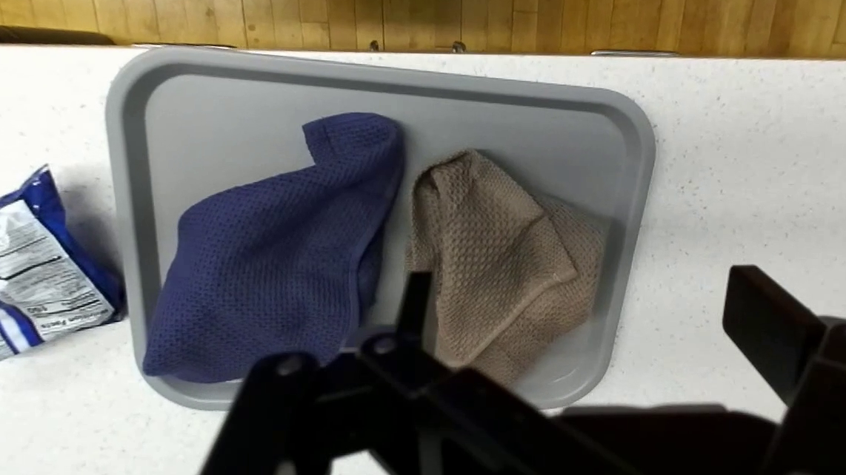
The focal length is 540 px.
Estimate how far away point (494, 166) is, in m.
0.416
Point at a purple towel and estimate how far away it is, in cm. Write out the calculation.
Location: (271, 280)
Edges: (178, 225), (379, 272)
Size in the image = √((379 − 178)² + (272 − 225)²) = 206 px
Real size ≈ 15.1 cm
Distance = focal length × real size / size in the image = 540 × 15.1 / 206 = 39.6 cm
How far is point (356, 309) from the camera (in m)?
0.430
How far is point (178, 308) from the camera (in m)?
0.395
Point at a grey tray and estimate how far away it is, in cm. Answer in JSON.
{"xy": [209, 108], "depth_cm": 40.1}
